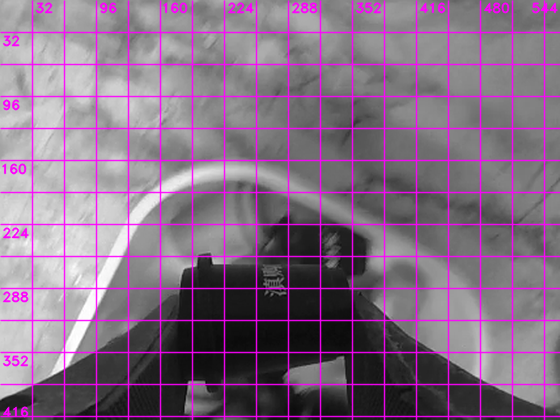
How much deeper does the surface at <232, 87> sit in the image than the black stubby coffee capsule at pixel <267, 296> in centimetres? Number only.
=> 13.3
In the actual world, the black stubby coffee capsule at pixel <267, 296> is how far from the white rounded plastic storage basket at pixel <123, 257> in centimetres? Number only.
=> 10.0
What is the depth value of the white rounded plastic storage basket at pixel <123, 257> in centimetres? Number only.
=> 20.5
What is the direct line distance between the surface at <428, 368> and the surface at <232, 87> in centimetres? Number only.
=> 19.6
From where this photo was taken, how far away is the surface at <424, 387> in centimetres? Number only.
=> 8.0
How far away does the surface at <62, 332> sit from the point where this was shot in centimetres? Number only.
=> 28.3
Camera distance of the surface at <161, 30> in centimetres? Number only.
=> 25.4
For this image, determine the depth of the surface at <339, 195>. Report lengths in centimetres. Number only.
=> 26.5
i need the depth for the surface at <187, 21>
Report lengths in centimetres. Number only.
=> 25.3
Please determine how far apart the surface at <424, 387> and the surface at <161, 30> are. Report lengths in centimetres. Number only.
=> 22.4
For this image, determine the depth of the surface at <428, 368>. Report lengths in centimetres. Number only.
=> 9.0
